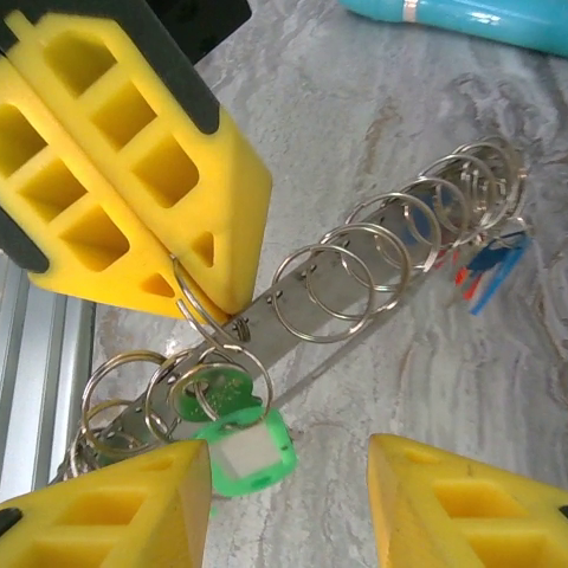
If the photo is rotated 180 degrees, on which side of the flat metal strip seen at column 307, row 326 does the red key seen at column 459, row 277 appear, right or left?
left
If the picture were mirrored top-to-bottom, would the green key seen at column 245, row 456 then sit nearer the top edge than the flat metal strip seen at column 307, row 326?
yes
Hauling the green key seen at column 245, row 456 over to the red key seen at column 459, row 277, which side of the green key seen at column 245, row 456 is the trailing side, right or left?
left
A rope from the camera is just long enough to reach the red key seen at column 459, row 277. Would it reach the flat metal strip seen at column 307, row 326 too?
yes
